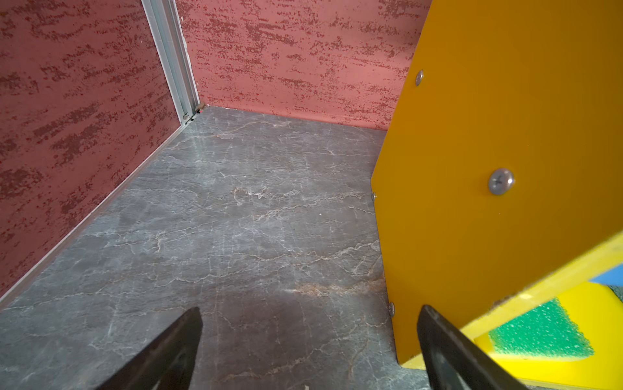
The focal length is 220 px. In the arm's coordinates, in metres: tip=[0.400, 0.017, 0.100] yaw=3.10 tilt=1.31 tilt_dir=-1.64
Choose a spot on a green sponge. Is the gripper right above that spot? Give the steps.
Green sponge: pixel (542, 335)
Spot straight below the gripper: (298, 370)
Gap right in the image: about 0.174 m
Gap up in the image: about 0.015 m
Image right, in the arm's axes = (cos(yaw), sin(yaw)) = (cos(3.10), sin(3.10)) = (-0.999, 0.042)
Image up, in the arm's axes = (-sin(yaw), cos(yaw)) = (-0.042, -0.999)
Move = gap right * image right + gap up * image up = 0.174 * (-0.999, 0.042) + 0.015 * (-0.042, -0.999) = (-0.174, -0.008) m
Goal = tip + move = (0.400, 0.017) + (-0.174, -0.008) = (0.226, 0.009) m
Distance to move = sqrt((-0.174)^2 + (-0.008)^2) = 0.174 m
Lined up (within 0.02 m)? 0.174 >= 0.02, so no
